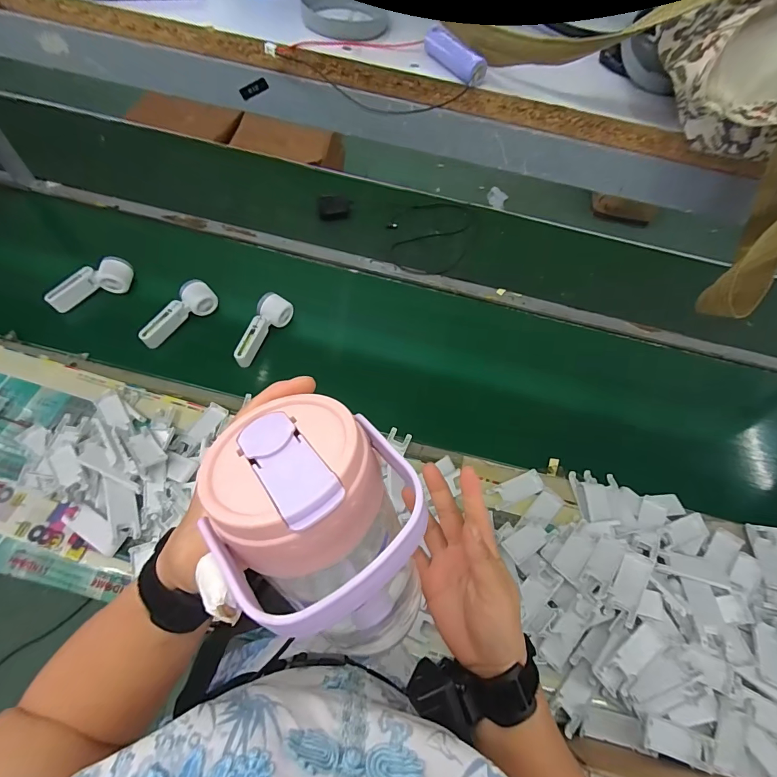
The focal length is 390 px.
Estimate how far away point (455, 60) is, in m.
0.237
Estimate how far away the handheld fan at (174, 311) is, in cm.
79.9
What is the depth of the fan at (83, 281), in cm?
81.8
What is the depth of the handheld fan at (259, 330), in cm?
79.0
